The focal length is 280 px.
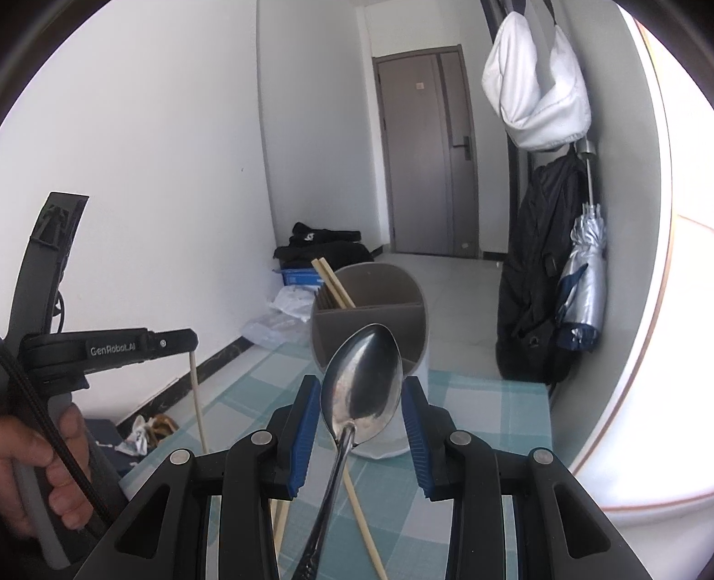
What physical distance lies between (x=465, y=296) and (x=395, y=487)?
156.3 cm

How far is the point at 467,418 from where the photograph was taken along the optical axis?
0.956 feet

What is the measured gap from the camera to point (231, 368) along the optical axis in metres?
1.149

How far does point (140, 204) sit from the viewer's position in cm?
77.4

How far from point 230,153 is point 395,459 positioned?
1.325 metres

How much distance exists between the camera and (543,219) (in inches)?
14.44

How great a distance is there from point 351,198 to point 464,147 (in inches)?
42.22

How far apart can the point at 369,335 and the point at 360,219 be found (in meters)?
2.247

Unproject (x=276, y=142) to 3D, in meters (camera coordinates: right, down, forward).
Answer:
(-0.447, -0.820, 1.364)

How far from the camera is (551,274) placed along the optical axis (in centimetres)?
37.9

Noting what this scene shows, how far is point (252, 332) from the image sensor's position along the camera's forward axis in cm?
124.5

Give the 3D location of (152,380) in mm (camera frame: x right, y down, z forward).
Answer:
(-814, 338, 855)

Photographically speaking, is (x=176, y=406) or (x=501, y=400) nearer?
(x=501, y=400)

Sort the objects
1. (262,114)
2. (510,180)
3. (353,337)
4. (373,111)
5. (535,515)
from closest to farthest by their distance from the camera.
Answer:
1. (535,515)
2. (353,337)
3. (510,180)
4. (262,114)
5. (373,111)

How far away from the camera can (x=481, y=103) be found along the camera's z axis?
5.942 ft

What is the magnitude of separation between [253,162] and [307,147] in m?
0.501

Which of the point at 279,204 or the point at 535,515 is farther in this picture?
the point at 279,204

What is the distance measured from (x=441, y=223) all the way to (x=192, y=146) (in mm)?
2085

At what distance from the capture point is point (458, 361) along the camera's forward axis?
41.55 inches

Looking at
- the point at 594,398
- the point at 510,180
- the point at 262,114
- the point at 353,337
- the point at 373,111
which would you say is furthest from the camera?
the point at 373,111

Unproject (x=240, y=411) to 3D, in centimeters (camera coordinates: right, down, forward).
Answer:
(-16.1, 16.2, 33.5)

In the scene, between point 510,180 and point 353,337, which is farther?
point 510,180

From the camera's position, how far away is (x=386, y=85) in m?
2.108
